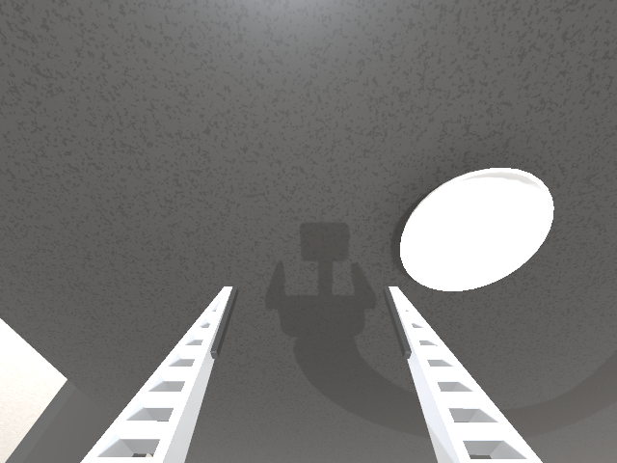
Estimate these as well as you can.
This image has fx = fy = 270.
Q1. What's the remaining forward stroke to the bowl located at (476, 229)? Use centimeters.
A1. 13.2 centimeters

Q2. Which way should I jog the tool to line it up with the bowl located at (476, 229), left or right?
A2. Right

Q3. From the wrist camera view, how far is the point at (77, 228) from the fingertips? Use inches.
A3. 10.5 inches

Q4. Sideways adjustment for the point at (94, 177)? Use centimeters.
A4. Left: 18.9 centimeters

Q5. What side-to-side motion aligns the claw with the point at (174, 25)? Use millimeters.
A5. Left: 91 millimeters

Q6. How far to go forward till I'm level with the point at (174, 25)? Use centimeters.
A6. 13.2 centimeters

